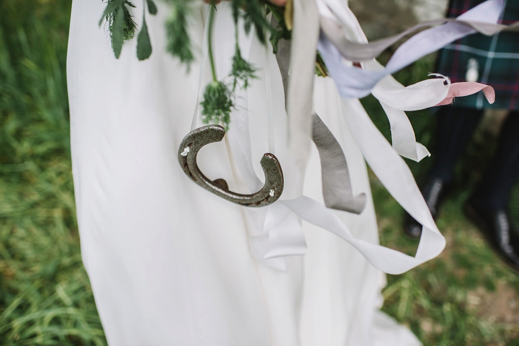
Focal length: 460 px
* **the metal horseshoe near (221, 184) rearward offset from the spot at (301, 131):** 0.18m.
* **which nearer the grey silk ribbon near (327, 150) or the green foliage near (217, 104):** The green foliage.
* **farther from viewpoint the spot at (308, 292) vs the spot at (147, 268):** The spot at (308, 292).
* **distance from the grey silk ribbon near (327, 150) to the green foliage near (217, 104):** 0.16m.
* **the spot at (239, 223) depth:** 0.67m.
